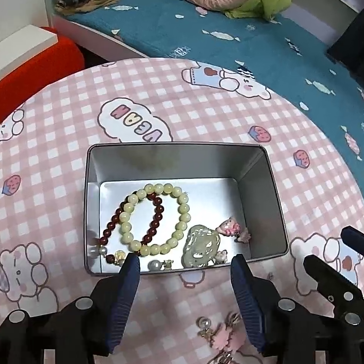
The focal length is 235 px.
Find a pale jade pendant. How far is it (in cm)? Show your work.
Location: (200, 246)
Opposite edges: (196, 267), (206, 227)
Span in pixels = √((206 - 196)² + (267 - 227)²) = 41 px
Real span ≈ 3.9 cm
Distance from the camera = focal length × real span / span in pixels = 235 × 3.9 / 41 = 22.4 cm
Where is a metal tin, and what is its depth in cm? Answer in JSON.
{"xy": [276, 214], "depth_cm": 17.2}
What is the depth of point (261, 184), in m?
0.194
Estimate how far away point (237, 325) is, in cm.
19.2
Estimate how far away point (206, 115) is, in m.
0.273
